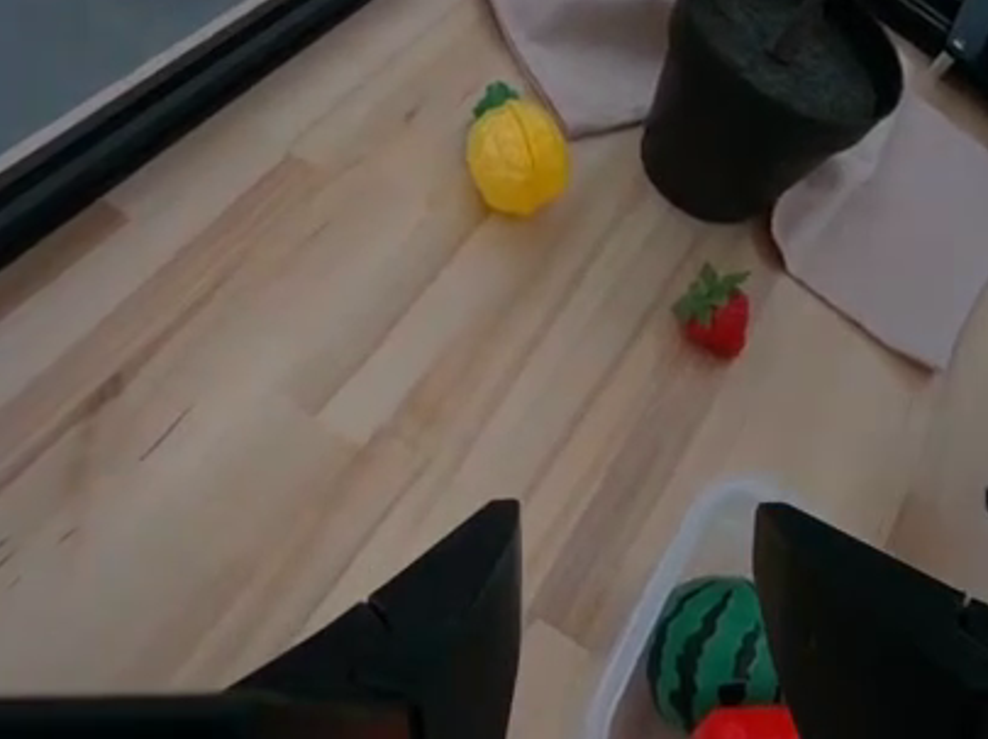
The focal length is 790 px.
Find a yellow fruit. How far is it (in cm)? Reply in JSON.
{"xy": [518, 149], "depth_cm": 36.9}
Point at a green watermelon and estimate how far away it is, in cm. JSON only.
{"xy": [706, 662], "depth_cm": 27.1}
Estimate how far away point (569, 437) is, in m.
0.36
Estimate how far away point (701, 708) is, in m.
0.27
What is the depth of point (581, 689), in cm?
30.9
